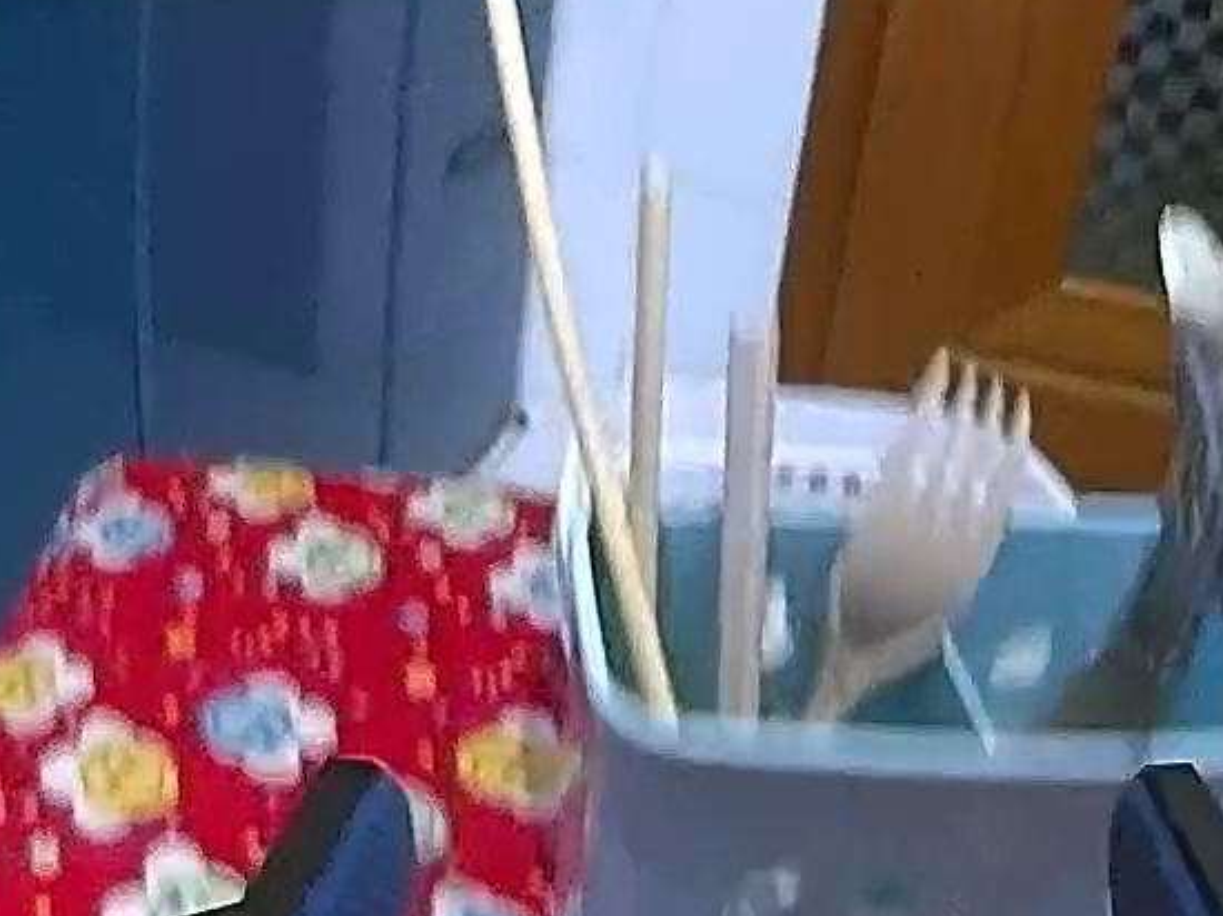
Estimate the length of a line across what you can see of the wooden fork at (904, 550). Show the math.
Real span ≈ 2.6 cm
Edges: (850, 523), (978, 587)
Apparent span = √((978 − 850)² + (587 − 523)²) = 143 px
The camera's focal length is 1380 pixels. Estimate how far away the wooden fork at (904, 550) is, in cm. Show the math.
Distance = focal length × real span ÷ apparent span = 1380 × 2.6 ÷ 143 = 25.1 cm
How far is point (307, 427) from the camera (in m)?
1.08
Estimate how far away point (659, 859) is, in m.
0.19
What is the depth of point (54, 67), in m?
0.64
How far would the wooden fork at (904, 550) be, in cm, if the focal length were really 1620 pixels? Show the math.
Distance = focal length × real span ÷ apparent span = 1620 × 2.6 ÷ 143 = 29.5 cm
